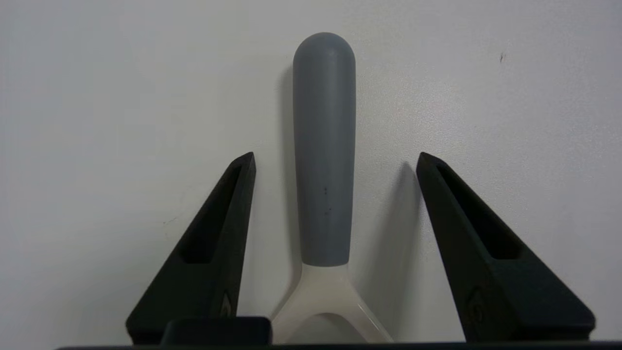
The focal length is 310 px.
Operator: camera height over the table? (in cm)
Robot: 13.0
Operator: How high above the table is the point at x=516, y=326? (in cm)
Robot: 6.4
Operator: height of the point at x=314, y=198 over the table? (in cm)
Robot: 1.9
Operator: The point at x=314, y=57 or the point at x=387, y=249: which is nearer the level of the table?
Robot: point at x=387, y=249
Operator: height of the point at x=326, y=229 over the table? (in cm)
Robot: 1.8
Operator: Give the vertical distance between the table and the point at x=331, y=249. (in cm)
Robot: 1.7
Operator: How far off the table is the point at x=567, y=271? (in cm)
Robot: 0.0
